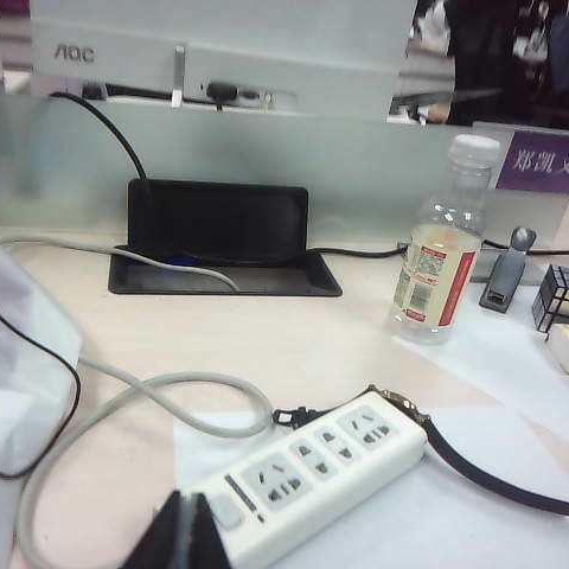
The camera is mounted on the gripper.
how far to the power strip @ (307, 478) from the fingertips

~26.9 cm

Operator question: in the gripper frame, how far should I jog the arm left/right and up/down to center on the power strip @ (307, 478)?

5.1 cm to the right, then 19.5 cm down

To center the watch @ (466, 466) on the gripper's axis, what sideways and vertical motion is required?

17.2 cm to the right, then 22.6 cm down

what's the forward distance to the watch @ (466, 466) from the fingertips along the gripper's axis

~21.8 cm

